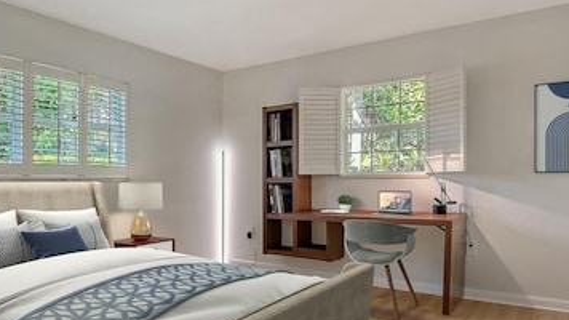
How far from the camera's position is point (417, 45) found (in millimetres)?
4123

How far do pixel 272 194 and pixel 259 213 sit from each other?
1.30ft

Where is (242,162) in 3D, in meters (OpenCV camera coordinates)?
(-0.52, 0.04, 5.25)

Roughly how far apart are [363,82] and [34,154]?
313cm

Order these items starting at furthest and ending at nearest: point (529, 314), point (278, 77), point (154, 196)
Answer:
1. point (278, 77)
2. point (154, 196)
3. point (529, 314)

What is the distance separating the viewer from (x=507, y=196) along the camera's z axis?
362 cm

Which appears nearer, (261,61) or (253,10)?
(253,10)

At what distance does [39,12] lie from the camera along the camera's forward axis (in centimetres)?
358

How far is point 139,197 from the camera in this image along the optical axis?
3853 mm

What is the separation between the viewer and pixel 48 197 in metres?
3.39

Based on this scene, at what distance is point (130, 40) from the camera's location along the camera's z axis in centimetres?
429

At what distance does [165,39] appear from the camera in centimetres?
426

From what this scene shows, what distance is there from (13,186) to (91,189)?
631mm

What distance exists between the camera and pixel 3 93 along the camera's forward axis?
11.0ft

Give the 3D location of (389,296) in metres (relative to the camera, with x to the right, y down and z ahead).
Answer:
(0.99, 1.30, 3.93)

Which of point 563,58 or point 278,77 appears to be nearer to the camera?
point 563,58

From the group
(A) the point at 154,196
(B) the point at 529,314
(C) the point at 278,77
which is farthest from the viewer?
(C) the point at 278,77

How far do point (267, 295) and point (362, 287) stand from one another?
26.8 inches

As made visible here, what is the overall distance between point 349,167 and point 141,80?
2353mm

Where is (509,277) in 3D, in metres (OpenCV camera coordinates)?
(1.94, 1.02, 3.59)

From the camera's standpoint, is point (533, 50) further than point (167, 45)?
No

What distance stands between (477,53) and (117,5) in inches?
122

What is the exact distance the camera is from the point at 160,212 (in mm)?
4562
